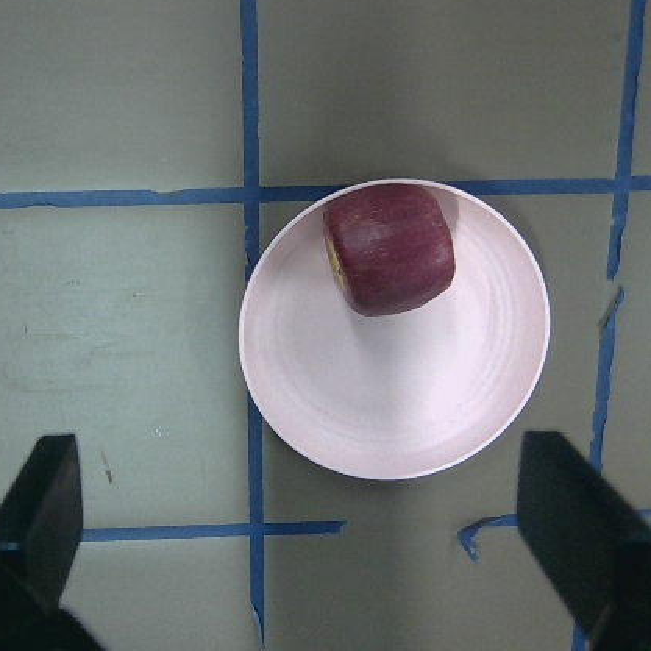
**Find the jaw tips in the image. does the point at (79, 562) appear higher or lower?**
lower

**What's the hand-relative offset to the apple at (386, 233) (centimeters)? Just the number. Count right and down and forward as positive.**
[6.0, -1.1, 24.7]

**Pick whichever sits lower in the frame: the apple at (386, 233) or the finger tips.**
the finger tips

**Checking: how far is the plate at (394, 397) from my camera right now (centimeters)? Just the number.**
49.6

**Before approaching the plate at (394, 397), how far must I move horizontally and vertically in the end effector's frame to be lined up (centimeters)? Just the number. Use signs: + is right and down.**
[8.2, 11.3]

